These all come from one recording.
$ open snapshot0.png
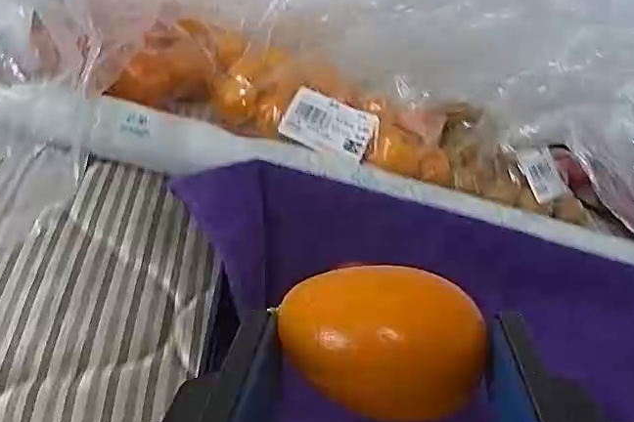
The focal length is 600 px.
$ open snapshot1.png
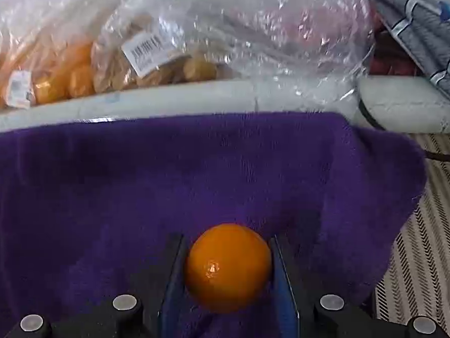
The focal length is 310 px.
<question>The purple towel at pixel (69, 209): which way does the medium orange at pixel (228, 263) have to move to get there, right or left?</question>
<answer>left</answer>
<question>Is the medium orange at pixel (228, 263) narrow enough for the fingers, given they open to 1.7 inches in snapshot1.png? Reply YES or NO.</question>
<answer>YES</answer>
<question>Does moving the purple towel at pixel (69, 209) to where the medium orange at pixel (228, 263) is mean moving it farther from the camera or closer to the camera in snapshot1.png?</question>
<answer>closer</answer>
